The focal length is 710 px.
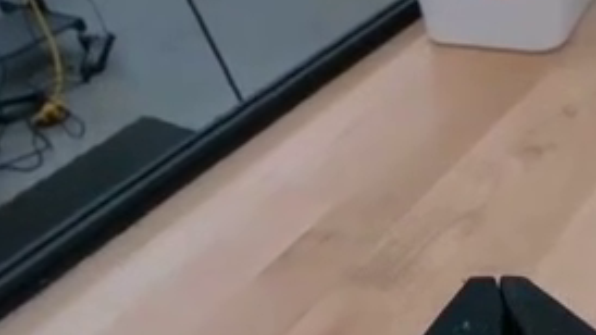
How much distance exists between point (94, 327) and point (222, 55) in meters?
2.402

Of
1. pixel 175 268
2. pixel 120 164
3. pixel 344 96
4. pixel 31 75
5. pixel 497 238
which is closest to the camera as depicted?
pixel 497 238

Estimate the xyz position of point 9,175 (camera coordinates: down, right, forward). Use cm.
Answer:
(2.7, -87.0, 238.9)

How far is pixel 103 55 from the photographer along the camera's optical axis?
295.5 cm

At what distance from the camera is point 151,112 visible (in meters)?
2.529

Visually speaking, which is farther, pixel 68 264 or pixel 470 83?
pixel 470 83

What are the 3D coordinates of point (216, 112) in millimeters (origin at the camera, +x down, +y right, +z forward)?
(-180, -253, 2426)

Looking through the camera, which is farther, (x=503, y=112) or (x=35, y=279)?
(x=503, y=112)

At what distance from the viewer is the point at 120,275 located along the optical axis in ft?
1.498

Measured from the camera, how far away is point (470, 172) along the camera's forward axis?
1.497 feet

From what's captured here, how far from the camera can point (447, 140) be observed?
0.494 metres

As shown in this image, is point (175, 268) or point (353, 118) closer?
point (175, 268)

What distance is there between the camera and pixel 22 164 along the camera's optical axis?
2424 millimetres

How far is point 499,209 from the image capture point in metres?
0.420

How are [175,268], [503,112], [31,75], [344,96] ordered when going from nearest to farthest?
[175,268] < [503,112] < [344,96] < [31,75]

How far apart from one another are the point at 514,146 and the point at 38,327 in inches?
12.40

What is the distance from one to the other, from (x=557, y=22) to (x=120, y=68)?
2.499 m

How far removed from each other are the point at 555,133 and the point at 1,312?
365 millimetres

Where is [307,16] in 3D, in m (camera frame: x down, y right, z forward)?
(-0.608, 0.053, 2.914)

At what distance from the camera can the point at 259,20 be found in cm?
299.2

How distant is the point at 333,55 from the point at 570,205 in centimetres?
26.8

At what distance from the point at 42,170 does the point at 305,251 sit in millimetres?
2069

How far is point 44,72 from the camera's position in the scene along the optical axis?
2959 millimetres
